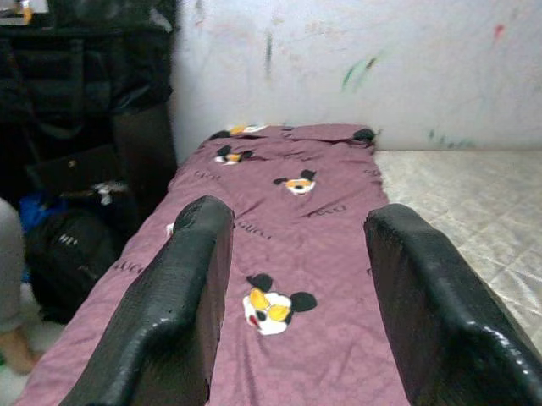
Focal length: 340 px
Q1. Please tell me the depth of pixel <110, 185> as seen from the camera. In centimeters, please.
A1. 108.1 centimeters

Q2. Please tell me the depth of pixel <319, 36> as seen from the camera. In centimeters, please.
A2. 115.1 centimeters

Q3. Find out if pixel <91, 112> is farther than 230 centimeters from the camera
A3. No

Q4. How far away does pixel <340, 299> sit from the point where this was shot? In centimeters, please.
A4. 60.5 centimeters

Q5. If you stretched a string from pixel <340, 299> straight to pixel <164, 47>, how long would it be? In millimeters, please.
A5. 883 millimeters

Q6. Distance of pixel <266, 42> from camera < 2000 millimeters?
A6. Yes

